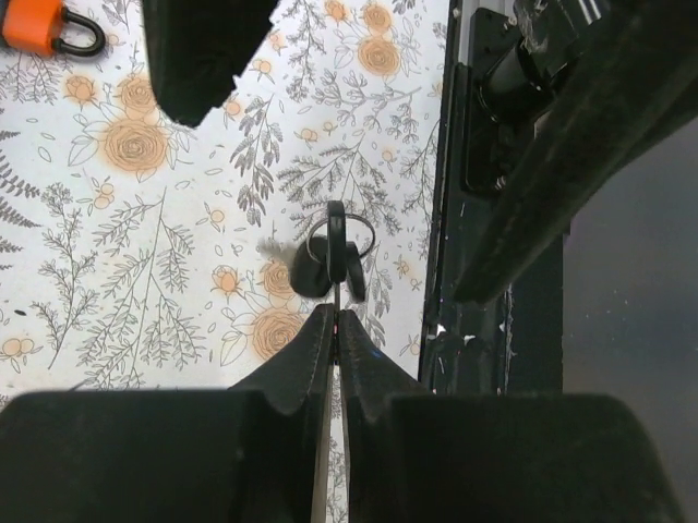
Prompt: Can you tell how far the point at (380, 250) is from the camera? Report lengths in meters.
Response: 0.338 meters

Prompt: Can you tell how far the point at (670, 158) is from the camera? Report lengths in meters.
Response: 0.454 meters

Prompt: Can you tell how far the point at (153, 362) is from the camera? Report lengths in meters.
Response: 0.277 meters

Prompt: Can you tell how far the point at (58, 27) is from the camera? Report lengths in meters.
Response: 0.297 meters

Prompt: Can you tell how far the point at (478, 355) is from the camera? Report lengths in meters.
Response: 0.343 meters

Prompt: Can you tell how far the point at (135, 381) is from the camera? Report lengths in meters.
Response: 0.272 meters

